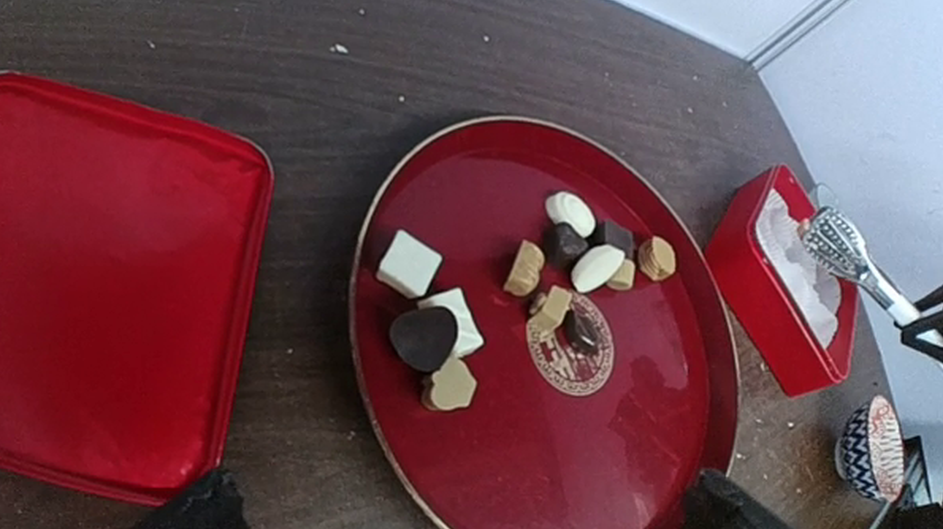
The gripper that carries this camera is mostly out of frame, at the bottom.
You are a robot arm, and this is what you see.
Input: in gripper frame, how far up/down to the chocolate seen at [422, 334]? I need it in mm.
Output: 63 down
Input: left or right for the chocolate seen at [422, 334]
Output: left
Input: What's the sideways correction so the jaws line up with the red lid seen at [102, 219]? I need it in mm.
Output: 174 to the left
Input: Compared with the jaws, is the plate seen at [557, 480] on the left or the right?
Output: right
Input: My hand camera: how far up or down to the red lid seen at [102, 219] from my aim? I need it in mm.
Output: 2 up
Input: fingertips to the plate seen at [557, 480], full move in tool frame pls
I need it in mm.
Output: 53 to the right; 155 down; 131 forward
